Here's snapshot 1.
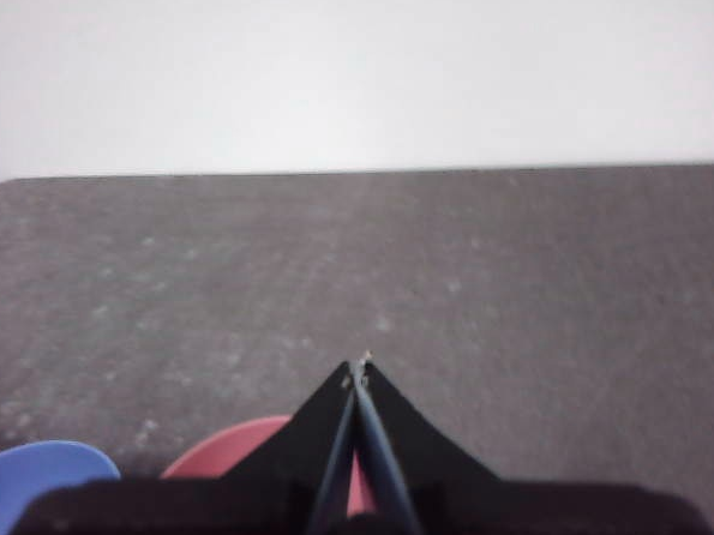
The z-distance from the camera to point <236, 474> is 8.0 centimeters.
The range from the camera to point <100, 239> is 73.9 centimeters.
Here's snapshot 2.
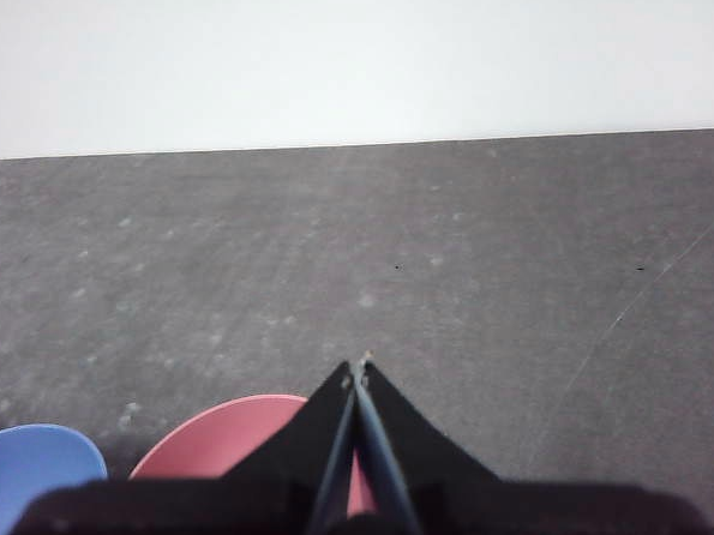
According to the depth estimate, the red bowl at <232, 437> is 35.0 centimeters from the camera.
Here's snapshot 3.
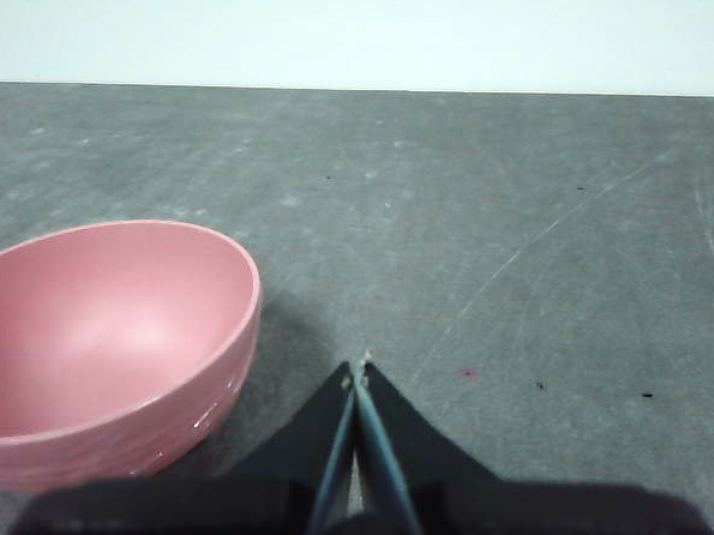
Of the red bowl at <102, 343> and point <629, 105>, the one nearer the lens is the red bowl at <102, 343>.
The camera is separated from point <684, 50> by 67.2 centimeters.
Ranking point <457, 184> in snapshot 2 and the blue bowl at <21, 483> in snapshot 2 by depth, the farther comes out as point <457, 184> in snapshot 2.
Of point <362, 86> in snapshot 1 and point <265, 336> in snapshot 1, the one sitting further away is point <362, 86> in snapshot 1.
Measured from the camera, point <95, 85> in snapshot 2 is 81.9 centimeters away.
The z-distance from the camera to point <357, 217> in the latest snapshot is 44.6 centimeters.
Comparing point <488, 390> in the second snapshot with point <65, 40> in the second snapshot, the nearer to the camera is point <488, 390> in the second snapshot.
